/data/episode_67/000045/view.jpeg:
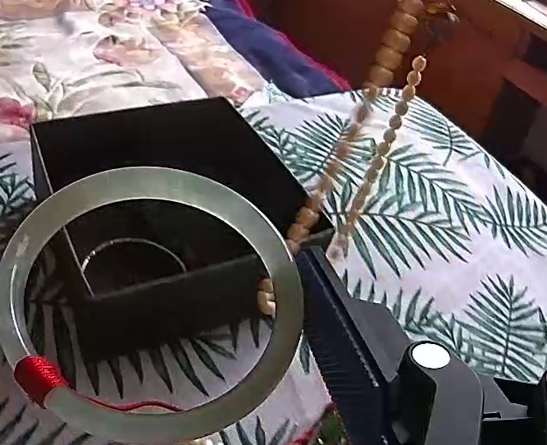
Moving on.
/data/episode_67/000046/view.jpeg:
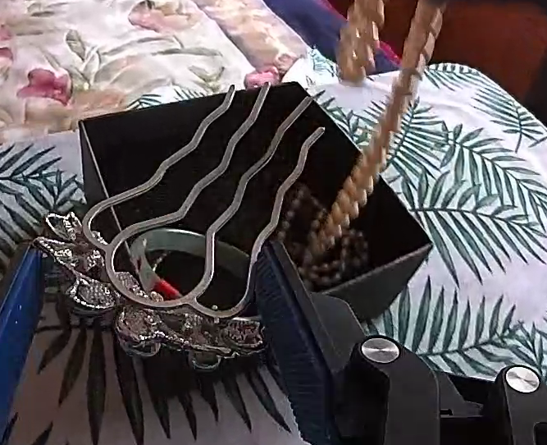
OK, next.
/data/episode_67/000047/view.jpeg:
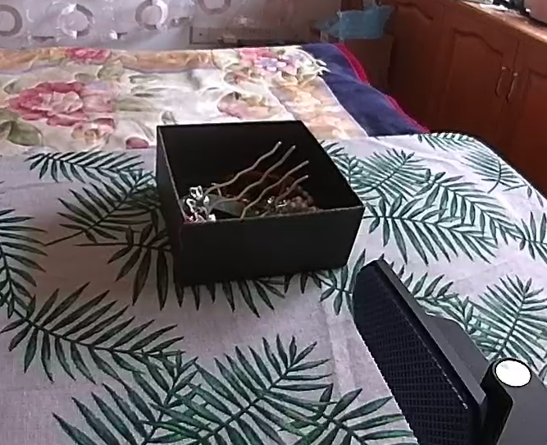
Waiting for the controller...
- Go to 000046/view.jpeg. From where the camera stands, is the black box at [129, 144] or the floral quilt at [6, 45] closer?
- The black box is the nearer one.
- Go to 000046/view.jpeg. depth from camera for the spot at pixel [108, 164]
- Approximately 24.1 cm.
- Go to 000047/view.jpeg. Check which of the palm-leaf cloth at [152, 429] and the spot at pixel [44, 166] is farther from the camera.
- I think the spot at pixel [44, 166].
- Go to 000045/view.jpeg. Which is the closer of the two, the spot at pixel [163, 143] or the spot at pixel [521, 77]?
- The spot at pixel [163, 143] is the nearer one.
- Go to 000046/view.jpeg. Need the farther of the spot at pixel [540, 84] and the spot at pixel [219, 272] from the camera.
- The spot at pixel [540, 84] sits farther back.
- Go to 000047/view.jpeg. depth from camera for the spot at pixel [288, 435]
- Around 26.4 cm.
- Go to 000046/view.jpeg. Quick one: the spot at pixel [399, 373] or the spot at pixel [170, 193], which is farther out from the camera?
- The spot at pixel [170, 193] is further.
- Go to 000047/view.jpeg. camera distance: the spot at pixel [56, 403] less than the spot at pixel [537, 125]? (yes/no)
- yes
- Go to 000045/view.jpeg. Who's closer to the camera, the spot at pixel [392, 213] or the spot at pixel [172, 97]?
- The nearer one is the spot at pixel [392, 213].
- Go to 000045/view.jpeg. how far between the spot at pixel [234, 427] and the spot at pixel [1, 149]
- ~24.3 cm
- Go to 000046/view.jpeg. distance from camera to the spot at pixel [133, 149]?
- It's roughly 24.6 cm from the lens.
